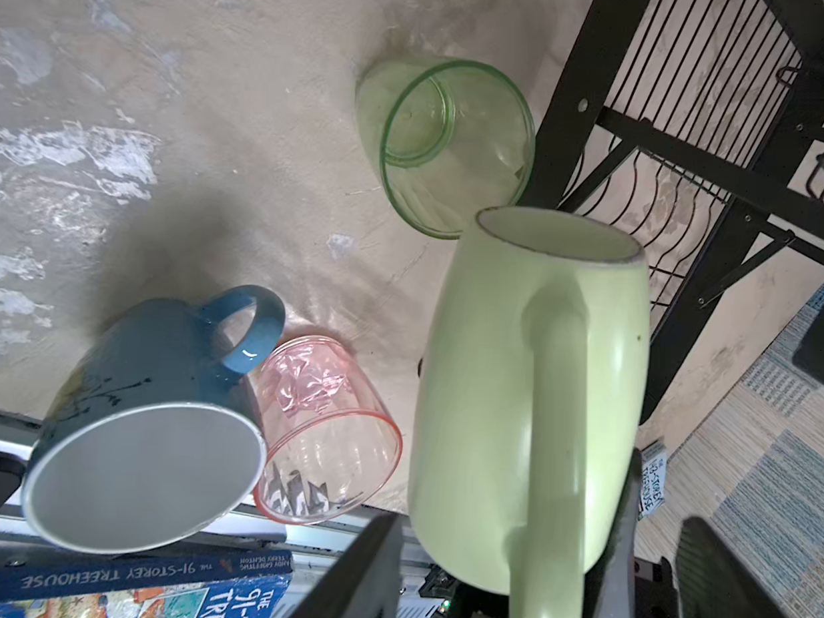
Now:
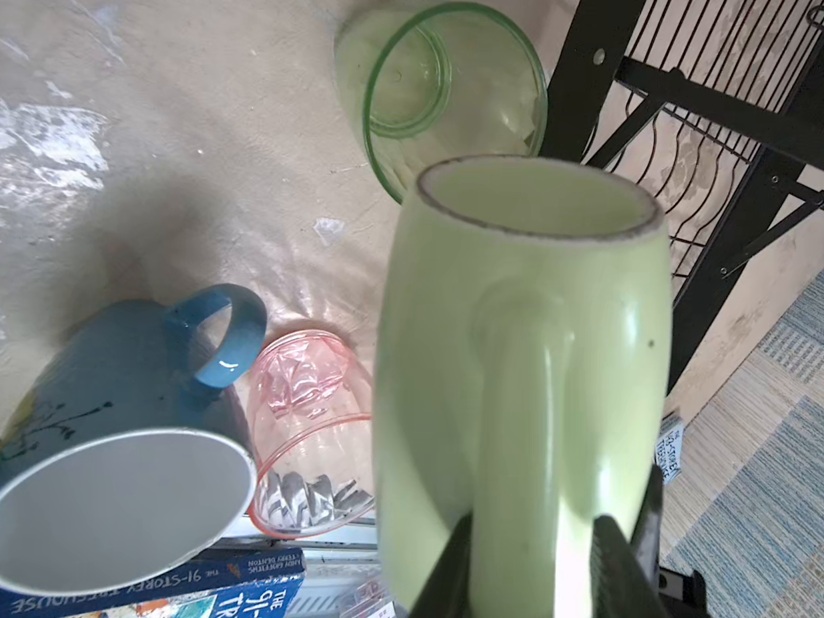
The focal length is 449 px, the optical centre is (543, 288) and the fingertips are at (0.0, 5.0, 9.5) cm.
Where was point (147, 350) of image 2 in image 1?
[179, 337]
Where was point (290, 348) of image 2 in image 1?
[297, 350]
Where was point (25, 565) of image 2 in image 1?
[66, 517]
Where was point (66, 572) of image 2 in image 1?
[99, 528]
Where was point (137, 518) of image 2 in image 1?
[157, 488]
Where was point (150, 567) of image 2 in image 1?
[165, 535]
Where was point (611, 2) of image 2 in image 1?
[594, 59]
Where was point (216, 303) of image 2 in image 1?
[239, 303]
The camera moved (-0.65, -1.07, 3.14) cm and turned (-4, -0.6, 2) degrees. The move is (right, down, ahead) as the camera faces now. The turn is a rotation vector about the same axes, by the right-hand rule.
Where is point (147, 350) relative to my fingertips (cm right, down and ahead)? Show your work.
Match in image 1: (179, 337)
Lens distortion: small
With the camera's turn undone = (179, 337) rotated by (4, 0.6, -2) degrees = (190, 318)
Disparity in x = 190 − 147 = 43 px
Pixels from centre = 190 − 543 = -353 px
Depth = (focal length × move right − pixels from centre × move ahead) / disparity = (449 × (-0.65) − (-353) × 3.14) / 43 = (-291.85 − (-1108.42)) / 43 = 816.57 / 43 = 19.0 cm
Right of the camera = (x − centre x) × depth / focal length = (147 − 543) × 19.0 / 449 = -16.8 cm
Down from the camera = (y − centre y) × depth / focal length = (350 − 288) × 19.0 / 449 = 2.6 cm
Offset = (right, down, depth) − fingertips = (-16.8, 2.6, 19.0) − (0.0, 5.0, 9.5) = (-16.8, -2.4, 9.5) cm
Between the fingers? no
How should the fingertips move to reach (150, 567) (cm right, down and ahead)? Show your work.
Match in image 1: (165, 535)
Lens distortion: small
With the camera's turn undone = (165, 535) rotated by (4, 0.6, -2) degrees = (194, 506)
Disparity in y = 506 − 567 = -61 px
Pixels from centre = 506 − 288 = 218 px
Depth = (focal length × move down − pixels from centre × move ahead) / disparity = (449 × (-1.07) − 218 × 3.14) / (-61) = (-480.43 − 684.52) / (-61) = -1164.95 / (-61) = 19.1 cm
Right of the camera ≈ -16.7 cm
Down from the camera ≈ 11.3 cm
Offset = (right, down, depth) − fingertips = (-16.7, 11.3, 19.1) − (0.0, 5.0, 9.5) = (-16.7, 6.3, 9.6) cm
Between the fingers? no
